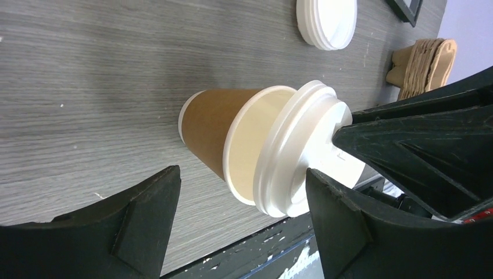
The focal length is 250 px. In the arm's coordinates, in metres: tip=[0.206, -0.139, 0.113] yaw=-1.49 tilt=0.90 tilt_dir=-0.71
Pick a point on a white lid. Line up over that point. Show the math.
White lid: pixel (298, 148)
Spot straight below the gripper: (242, 171)
Error right in the image ≈ 0.014 m
Error up in the image ≈ 0.019 m
Image right, in the arm's axes = (cos(yaw), sin(yaw)) = (cos(-1.49), sin(-1.49)) = (0.081, -0.997)
Image up, in the arm's axes = (-sin(yaw), cos(yaw)) = (0.997, 0.081)
Move = error right · image right + error up · image up = 0.014 · (0.081, -0.997) + 0.019 · (0.997, 0.081) = (0.020, -0.012) m
Target = tip + move = (0.206, -0.139) + (0.020, -0.012) = (0.226, -0.151) m
Distance to move = √(0.020² + (-0.012)²) = 0.023 m
Lined up to begin with (within 0.02 m)? 0.023 ≥ 0.02, so no
